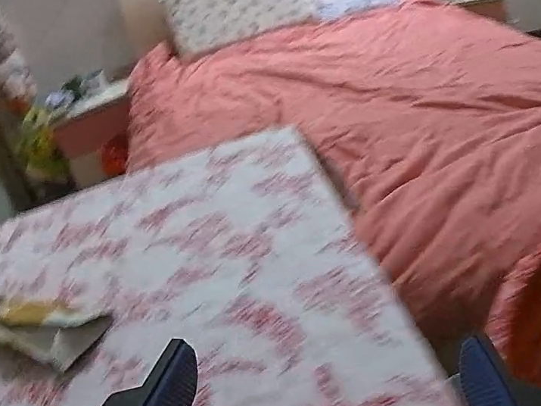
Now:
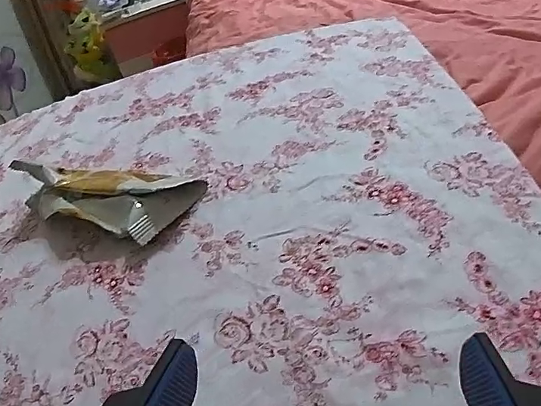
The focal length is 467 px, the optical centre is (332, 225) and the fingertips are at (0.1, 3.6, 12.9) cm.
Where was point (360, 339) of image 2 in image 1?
out of view
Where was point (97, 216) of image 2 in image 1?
[28, 344]
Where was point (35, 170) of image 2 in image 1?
out of view
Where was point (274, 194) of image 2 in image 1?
[167, 320]
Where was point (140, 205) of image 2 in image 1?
[62, 335]
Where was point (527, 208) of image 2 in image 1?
[373, 320]
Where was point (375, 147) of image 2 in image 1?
[251, 271]
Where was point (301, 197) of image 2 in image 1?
[188, 322]
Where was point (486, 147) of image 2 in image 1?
[347, 262]
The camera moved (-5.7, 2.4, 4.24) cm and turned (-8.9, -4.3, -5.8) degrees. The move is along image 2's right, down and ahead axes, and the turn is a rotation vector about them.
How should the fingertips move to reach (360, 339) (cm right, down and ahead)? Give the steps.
Match in image 1: out of view, so can't triangulate
Estimated depth ~ 18.3 cm
Right of the camera = (x - centre x) * depth / focal length = (360 - 332) * 18.3 / 467 = 1.1 cm
Down from the camera = (y - centre y) * depth / focal length = (339 - 225) * 18.3 / 467 = 4.5 cm
From the fingertips = (right, down, depth) - fingertips = (1.1, 4.5, 18.3) - (0.1, 3.6, 12.9) = (1.0, 0.9, 5.4) cm
Is that point where the fingertips would close? no
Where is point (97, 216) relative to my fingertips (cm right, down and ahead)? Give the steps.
Match in image 1: (28, 344)
Lens distortion: too large to triangulate
Estimated depth ~ 24.3 cm
Right of the camera ~ -13.4 cm
Down from the camera ~ -0.5 cm
From the fingertips = (right, down, depth) - fingertips = (-13.4, -0.5, 24.3) - (0.1, 3.6, 12.9) = (-13.5, -4.1, 11.4) cm
Is that point where the fingertips would close? no
